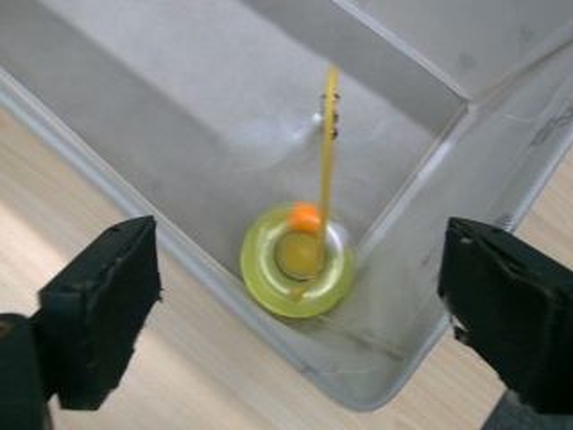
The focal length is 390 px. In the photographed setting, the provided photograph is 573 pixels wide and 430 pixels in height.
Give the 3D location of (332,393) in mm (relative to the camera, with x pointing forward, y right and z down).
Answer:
(146, 17, 67)

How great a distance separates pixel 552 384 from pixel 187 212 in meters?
0.304

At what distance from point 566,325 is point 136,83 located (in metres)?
0.375

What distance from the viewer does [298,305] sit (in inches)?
11.63

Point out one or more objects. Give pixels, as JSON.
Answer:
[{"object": "yellow ring toy", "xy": [298, 260]}]

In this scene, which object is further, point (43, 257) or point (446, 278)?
point (43, 257)

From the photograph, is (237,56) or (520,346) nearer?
(520,346)

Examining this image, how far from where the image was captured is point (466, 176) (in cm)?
25.2

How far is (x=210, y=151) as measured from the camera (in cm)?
35.1

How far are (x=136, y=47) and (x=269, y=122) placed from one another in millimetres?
148

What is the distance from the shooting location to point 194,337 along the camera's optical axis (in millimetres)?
331

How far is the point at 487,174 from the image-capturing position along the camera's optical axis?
217 mm

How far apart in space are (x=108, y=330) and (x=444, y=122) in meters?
0.364

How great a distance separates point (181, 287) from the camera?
337 millimetres

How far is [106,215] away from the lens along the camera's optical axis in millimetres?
343

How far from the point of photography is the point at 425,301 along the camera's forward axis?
0.567 ft

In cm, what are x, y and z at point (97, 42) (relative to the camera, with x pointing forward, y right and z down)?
(36.3, -18.2, -16.7)
